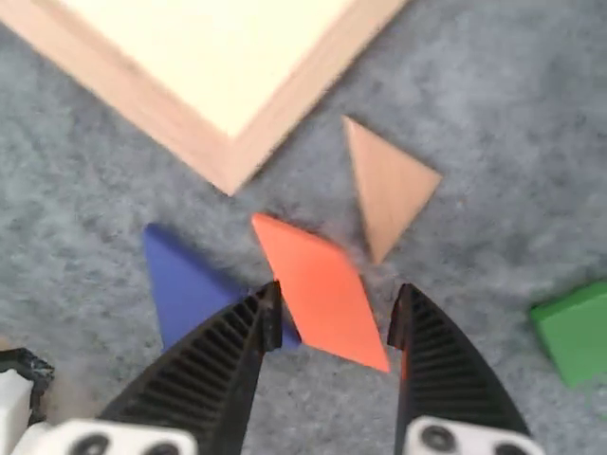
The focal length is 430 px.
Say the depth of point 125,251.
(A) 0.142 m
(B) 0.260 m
A

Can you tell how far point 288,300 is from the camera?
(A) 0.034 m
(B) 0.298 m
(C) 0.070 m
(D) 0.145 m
D

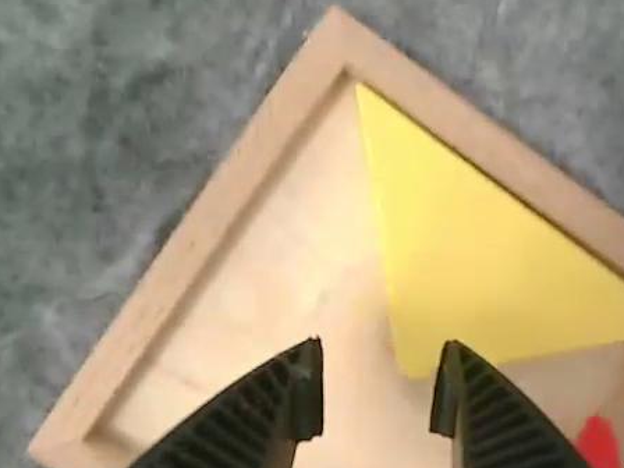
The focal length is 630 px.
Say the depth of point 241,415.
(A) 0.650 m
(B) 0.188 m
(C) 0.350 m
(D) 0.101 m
D

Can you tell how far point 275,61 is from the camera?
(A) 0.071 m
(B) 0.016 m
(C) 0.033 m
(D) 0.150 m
D

